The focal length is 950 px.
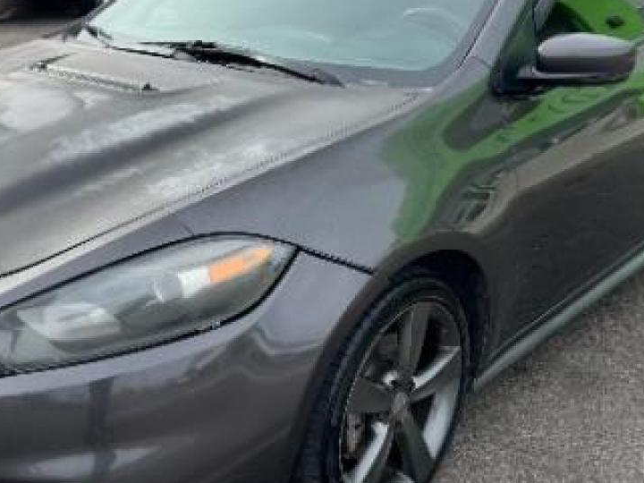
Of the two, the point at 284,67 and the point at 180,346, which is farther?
the point at 284,67

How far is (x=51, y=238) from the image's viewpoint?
1.97 metres

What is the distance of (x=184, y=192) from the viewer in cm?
207

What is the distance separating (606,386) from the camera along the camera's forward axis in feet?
10.8

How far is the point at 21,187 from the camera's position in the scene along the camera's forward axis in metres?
2.15

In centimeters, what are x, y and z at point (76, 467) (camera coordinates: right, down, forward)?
(-49, 45, 187)

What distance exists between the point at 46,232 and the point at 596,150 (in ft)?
5.88

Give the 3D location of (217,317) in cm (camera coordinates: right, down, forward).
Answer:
(-21, 15, 195)

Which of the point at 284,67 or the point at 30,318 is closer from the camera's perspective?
the point at 30,318

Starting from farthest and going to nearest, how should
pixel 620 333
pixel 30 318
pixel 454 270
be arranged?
pixel 620 333 > pixel 454 270 > pixel 30 318

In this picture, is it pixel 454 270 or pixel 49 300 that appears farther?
pixel 454 270

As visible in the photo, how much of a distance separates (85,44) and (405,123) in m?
1.42

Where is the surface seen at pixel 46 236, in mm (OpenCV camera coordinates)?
(-579, -11, 1978)

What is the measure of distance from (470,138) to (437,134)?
126 mm

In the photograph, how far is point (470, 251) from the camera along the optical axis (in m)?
2.49

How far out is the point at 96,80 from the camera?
9.07ft

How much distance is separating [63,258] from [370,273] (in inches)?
26.7

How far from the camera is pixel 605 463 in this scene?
2844mm

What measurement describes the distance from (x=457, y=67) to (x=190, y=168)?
2.86 feet

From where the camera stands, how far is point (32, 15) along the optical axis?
13248mm

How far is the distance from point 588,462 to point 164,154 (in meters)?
1.56

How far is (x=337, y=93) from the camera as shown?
2.57 meters

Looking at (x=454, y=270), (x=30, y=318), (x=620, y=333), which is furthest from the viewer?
(x=620, y=333)
